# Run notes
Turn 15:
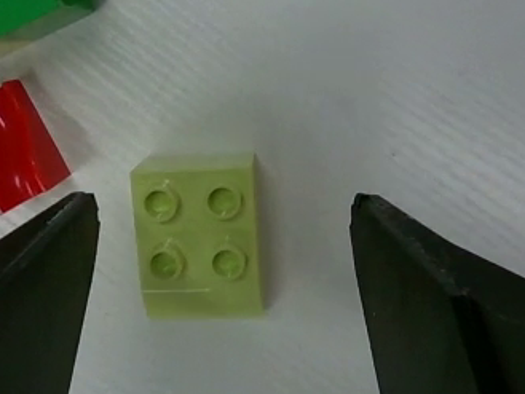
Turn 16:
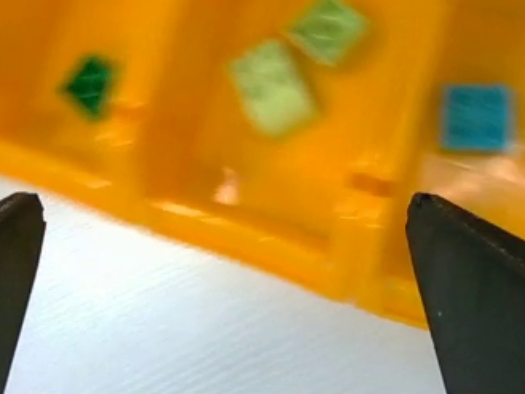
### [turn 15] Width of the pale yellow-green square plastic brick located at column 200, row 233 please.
approx. 3.1cm

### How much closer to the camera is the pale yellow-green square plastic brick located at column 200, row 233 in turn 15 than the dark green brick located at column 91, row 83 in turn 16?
21.2cm

